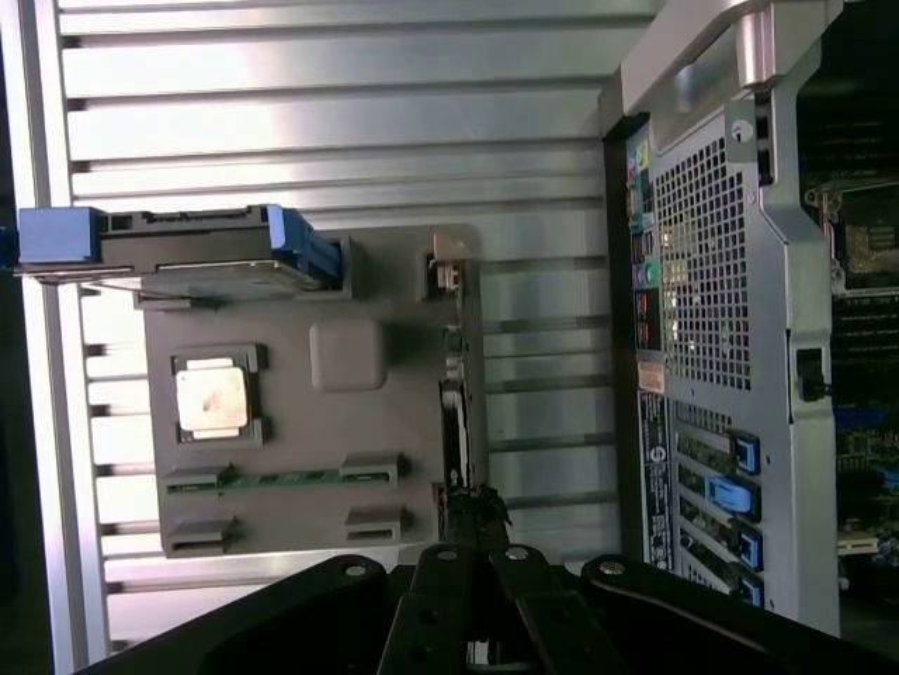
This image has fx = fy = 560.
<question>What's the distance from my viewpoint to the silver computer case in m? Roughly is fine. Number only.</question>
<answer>0.25</answer>
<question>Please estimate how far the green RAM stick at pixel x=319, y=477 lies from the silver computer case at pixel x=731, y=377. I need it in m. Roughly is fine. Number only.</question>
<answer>0.24</answer>
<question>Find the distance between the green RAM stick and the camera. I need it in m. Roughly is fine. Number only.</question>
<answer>0.34</answer>
